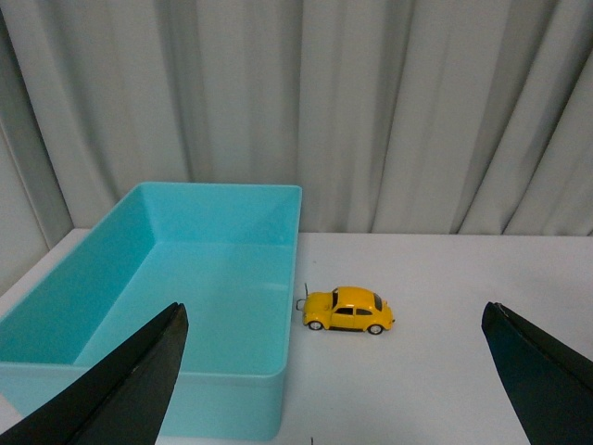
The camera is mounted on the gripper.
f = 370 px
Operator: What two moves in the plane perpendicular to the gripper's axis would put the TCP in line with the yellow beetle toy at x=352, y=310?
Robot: right by 55 millimetres / down by 221 millimetres
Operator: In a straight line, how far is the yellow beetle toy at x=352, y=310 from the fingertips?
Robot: 330 millimetres
